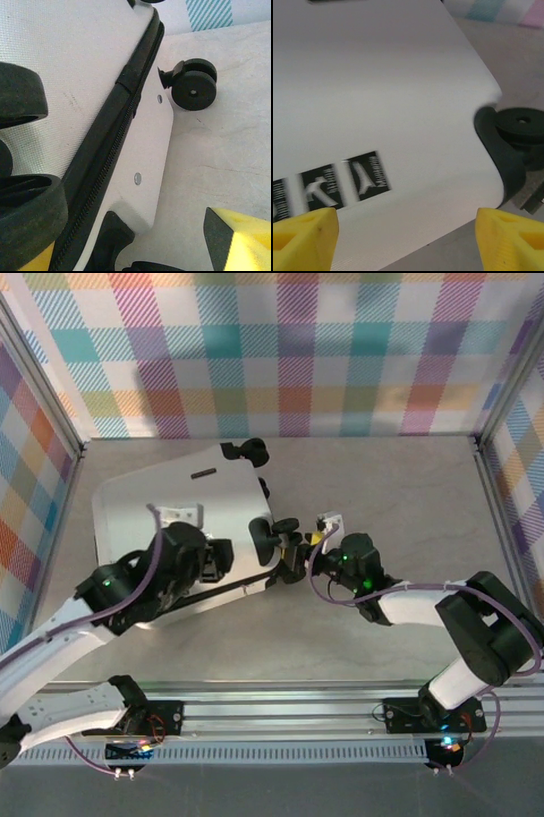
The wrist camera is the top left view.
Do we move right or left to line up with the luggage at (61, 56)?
left

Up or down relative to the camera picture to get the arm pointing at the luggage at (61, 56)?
up

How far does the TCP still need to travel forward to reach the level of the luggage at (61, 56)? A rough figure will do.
72 millimetres

